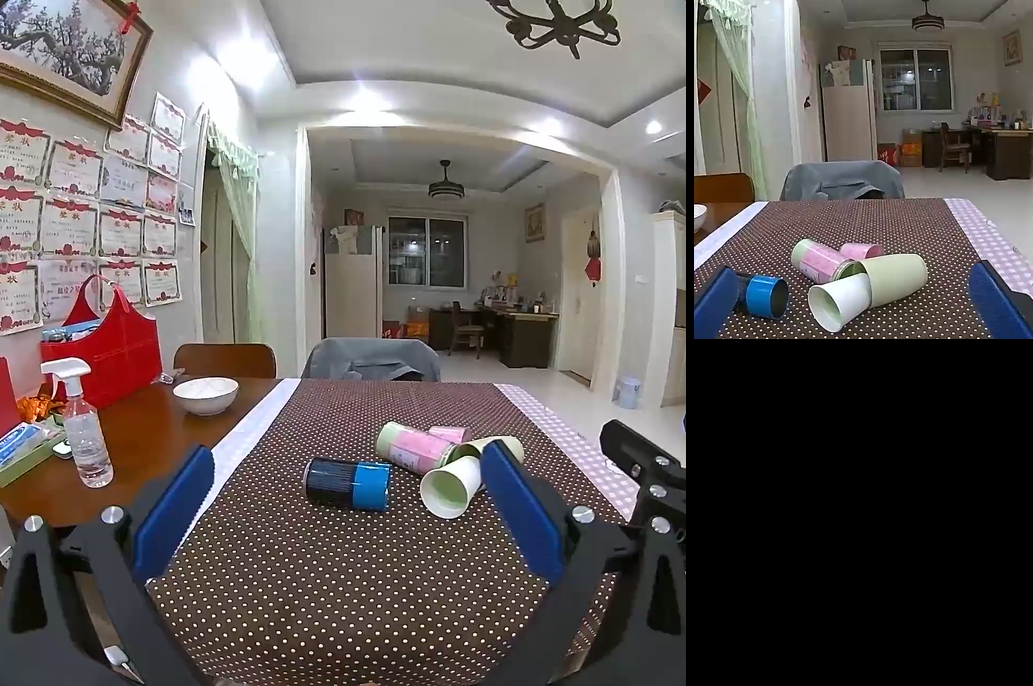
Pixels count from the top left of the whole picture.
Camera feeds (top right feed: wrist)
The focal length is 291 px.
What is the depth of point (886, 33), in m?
4.716
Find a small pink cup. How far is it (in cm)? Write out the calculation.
Position in the image: (861, 250)
Edges: (839, 250), (882, 253)
Apparent size = sqrt((882 - 839)^2 + (253 - 250)^2) = 43 px
True size: about 8.0 cm
Depth = focal length * true size / apparent size = 291 * 8.0 / 43 = 54.1 cm
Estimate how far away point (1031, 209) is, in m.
2.558
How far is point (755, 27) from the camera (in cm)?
236.2
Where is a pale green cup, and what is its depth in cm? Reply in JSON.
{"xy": [894, 272], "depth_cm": 41.6}
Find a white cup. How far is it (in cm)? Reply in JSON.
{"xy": [841, 301], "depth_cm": 36.3}
